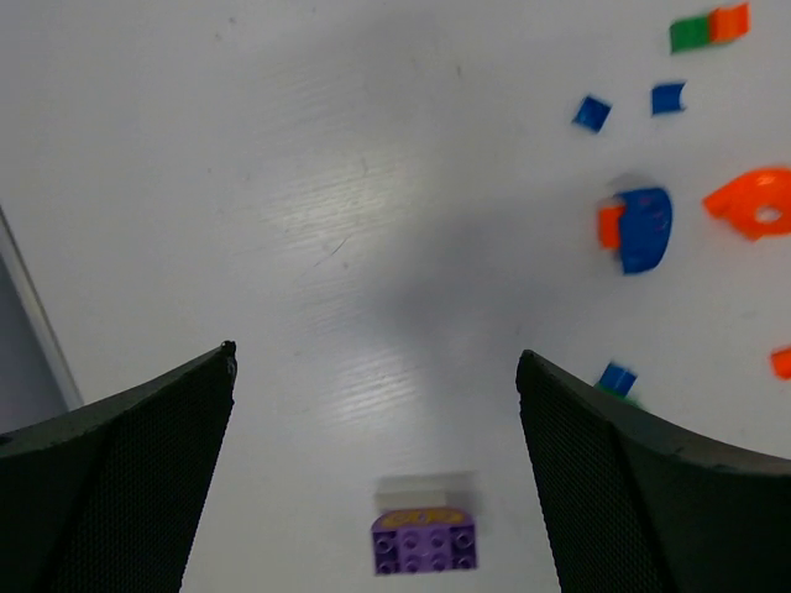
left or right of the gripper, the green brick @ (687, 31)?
right
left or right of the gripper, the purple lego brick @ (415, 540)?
right
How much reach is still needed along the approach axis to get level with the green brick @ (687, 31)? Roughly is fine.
21 cm
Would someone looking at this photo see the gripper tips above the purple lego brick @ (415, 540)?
yes
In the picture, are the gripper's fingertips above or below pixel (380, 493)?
above
